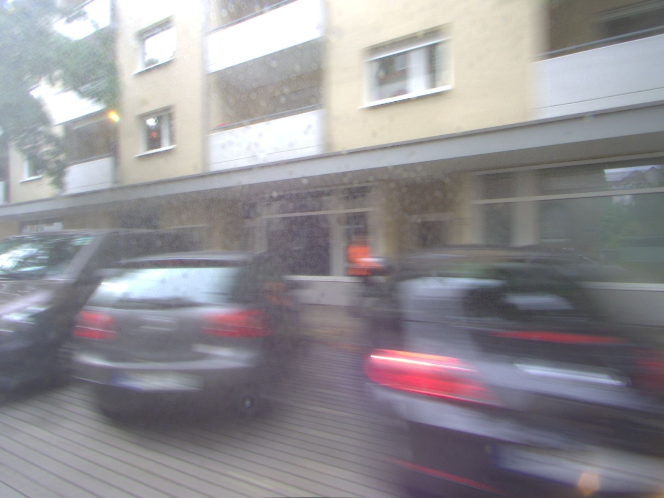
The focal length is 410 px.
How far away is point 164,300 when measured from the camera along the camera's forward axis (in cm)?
341

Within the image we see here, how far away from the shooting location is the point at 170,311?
124 inches

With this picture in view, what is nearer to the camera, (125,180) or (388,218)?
(388,218)

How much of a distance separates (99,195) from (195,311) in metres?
11.7

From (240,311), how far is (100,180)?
13846 mm

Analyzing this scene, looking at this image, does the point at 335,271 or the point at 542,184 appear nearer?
the point at 542,184

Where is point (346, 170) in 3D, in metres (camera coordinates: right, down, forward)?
(0.30, -1.57, 8.54)

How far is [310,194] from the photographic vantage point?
38.0ft

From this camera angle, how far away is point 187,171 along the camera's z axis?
1283 cm

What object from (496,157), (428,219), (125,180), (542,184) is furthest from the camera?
(125,180)

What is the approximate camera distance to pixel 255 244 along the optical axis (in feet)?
41.8

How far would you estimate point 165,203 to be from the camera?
43.6 ft

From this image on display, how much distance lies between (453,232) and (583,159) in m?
3.16

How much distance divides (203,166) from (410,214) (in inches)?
255

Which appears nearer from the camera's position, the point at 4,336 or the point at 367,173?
the point at 4,336

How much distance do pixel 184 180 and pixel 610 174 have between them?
9.61 metres

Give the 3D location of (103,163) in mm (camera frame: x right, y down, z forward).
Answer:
(-8206, -2958, 14257)

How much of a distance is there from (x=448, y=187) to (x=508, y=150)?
10.6 ft

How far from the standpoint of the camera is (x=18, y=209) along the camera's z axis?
1532 cm

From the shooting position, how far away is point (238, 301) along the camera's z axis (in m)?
3.26

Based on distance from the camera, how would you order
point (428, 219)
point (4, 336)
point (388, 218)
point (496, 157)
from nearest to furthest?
point (4, 336)
point (496, 157)
point (388, 218)
point (428, 219)

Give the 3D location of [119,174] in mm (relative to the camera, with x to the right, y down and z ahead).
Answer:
(-8737, -2952, 16331)

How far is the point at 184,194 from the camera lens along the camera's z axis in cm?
1140
